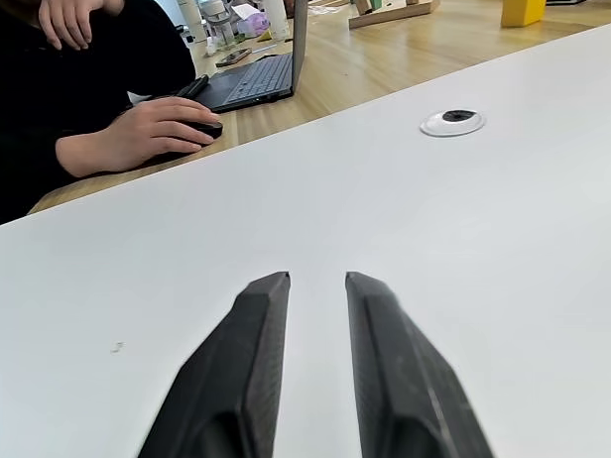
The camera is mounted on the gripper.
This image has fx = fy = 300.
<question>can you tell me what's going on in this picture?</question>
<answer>a gripper hangs over a mostly empty white tabletop, while someone sits at a wooden desk behind it with a hand on a mouse next to a laptop.</answer>
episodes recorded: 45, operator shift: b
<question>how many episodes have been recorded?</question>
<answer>45 episodes</answer>
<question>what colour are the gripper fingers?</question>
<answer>they're dark grey.</answer>
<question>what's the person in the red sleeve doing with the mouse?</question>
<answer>the sleeve is black, not red</answer>
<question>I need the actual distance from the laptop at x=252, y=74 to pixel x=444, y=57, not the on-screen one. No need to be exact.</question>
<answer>roughly 34 cm</answer>
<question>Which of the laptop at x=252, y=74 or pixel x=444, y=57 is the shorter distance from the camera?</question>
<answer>Should be pixel x=444, y=57.</answer>
